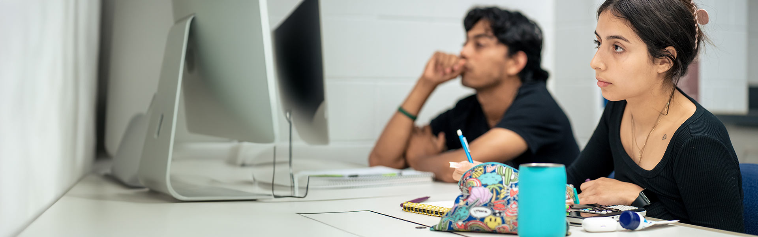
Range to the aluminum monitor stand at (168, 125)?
1.52 m
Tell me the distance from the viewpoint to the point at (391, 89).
2.73 m
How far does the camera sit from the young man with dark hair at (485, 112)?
2.34 m
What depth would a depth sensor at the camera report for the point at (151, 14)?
2.20 m
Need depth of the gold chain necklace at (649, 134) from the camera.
1.41 m
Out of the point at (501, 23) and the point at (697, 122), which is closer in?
the point at (697, 122)
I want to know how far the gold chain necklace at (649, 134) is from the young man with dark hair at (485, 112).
0.94 m
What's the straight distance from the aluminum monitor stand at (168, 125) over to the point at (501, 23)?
1.07 m
